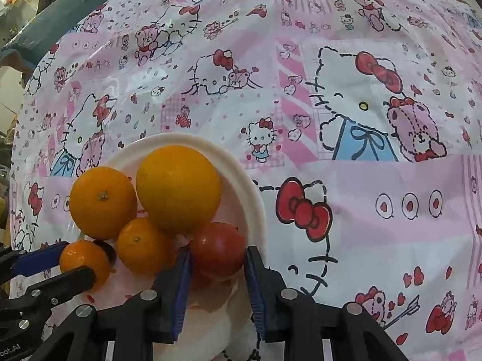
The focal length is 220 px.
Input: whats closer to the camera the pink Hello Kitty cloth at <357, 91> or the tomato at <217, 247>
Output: tomato
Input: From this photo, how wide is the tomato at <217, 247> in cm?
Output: 2.8
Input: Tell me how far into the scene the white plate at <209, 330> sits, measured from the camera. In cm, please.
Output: 12.3
